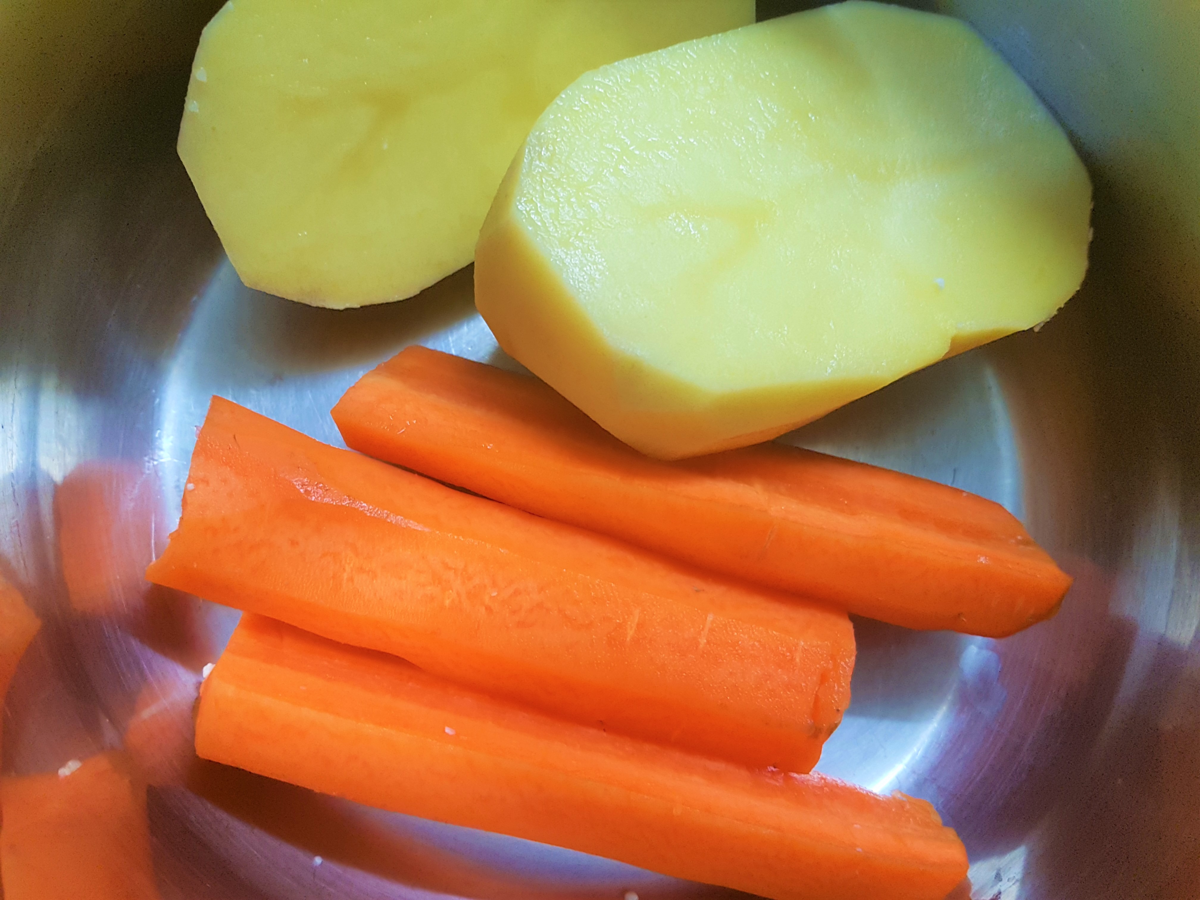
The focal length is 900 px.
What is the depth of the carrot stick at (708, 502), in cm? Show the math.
Opposite edges: (338, 400), (1064, 590)
Physical size ~ 14.1 cm
Size in pixels = sqrt((1064 - 338)**2 + (590 - 400)**2) = 750 px
Depth = focal length * physical size / size in pixels = 900 * 14.1 / 750 = 16.9 cm
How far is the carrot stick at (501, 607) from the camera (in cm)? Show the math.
Opposite edges: (185, 482), (844, 714)
Physical size ~ 12.0 cm
Size in pixels = sqrt((844 - 185)**2 + (714 - 482)**2) = 699 px
Depth = focal length * physical size / size in pixels = 900 * 12.0 / 699 = 15.5 cm
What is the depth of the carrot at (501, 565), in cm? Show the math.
Opposite edges: (184, 490), (841, 714)
Physical size ~ 11.9 cm
Size in pixels = sqrt((841 - 184)**2 + (714 - 490)**2) = 694 px
Depth = focal length * physical size / size in pixels = 900 * 11.9 / 694 = 15.4 cm
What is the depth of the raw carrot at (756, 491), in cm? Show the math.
Opposite edges: (339, 399), (1062, 593)
Physical size ~ 14.0 cm
Size in pixels = sqrt((1062 - 339)**2 + (593 - 399)**2) = 749 px
Depth = focal length * physical size / size in pixels = 900 * 14.0 / 749 = 16.8 cm
